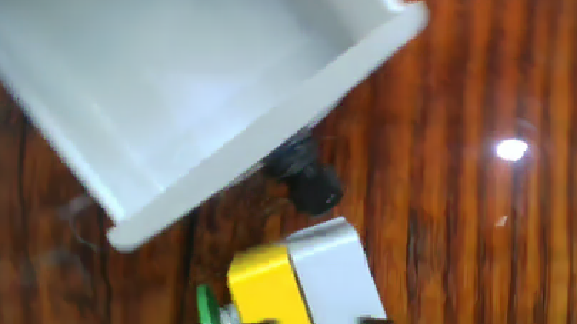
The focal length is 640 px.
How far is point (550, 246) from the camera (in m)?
0.384
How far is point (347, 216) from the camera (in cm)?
37.4
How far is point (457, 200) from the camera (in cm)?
37.9
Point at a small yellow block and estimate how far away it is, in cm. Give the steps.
Location: (266, 294)
Opposite edges: (241, 315), (302, 294)
Span in the image = √((302 − 241)² + (315 − 294)²) = 65 px
Actual span ≈ 3.0 cm
Depth = focal length × actual span / span in the image = 640 × 3.0 / 65 = 29.5 cm
